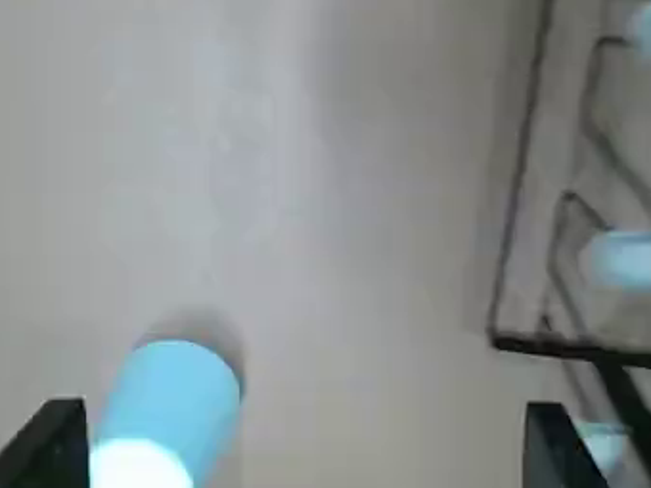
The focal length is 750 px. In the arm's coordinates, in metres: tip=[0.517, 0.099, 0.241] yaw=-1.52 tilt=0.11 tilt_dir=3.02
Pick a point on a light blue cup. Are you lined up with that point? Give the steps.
Light blue cup: pixel (169, 420)
Where the gripper would land: (350, 160)
Error right in the picture: about -0.088 m
Error up in the picture: about -0.118 m
Picture right, in the arm's axes = (cos(yaw), sin(yaw)) = (cos(-1.52), sin(-1.52)) = (0.051, -0.999)
Picture up, in the arm's axes = (-sin(yaw), cos(yaw)) = (0.999, 0.051)
Move = error right * picture right + error up * picture up = -0.088 * (0.051, -0.999) + (-0.118) * (0.999, 0.051) = (-0.122, 0.082) m
Target = tip + move = (0.517, 0.099) + (-0.122, 0.082) = (0.395, 0.181) m
Length of the move = sqrt((-0.122)^2 + 0.082^2) = 0.147 m
Lined up (within 0.02 m)? 0.147 >= 0.02, so no
